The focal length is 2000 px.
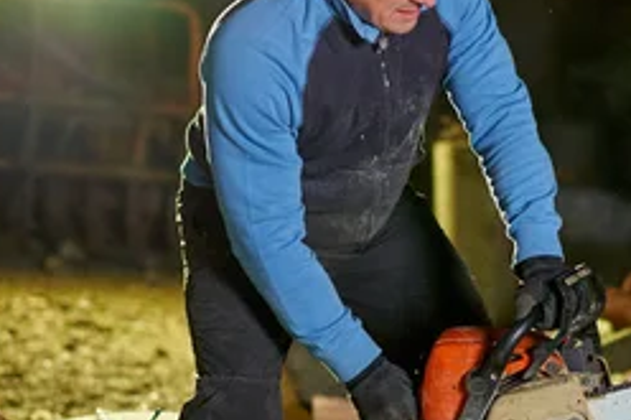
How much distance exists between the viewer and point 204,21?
1397cm

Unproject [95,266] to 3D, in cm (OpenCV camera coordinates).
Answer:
(-127, 33, 1170)

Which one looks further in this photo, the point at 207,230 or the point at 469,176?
the point at 469,176

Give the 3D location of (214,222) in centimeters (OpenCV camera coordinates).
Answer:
(-23, 3, 472)

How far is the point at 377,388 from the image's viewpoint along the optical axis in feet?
14.3

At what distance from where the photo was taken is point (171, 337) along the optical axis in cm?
966

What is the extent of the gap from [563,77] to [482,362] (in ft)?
31.8

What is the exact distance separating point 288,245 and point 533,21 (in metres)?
9.89

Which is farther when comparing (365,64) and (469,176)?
(469,176)

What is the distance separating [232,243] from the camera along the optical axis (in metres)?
4.44

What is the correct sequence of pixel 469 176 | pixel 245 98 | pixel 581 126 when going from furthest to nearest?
pixel 581 126 → pixel 469 176 → pixel 245 98

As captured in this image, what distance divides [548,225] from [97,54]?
940 centimetres

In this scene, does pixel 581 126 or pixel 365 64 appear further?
pixel 581 126

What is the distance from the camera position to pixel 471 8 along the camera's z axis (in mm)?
4714

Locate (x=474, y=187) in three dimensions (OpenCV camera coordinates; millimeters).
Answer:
(770, -112, 9661)

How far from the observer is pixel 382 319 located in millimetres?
4835

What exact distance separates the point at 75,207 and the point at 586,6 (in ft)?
13.3

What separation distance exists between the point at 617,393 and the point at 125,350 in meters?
4.99

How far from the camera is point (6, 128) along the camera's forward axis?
42.2 feet

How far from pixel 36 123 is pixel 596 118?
3718 mm

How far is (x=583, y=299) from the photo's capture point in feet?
14.6

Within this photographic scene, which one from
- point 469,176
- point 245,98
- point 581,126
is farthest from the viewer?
point 581,126

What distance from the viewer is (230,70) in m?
4.31
